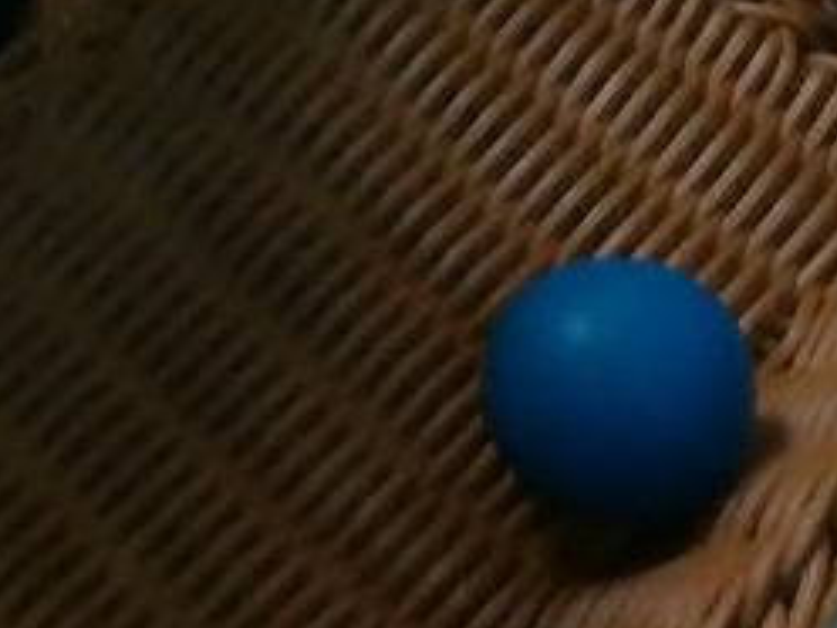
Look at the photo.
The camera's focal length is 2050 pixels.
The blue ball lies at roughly 13 inches from the camera.
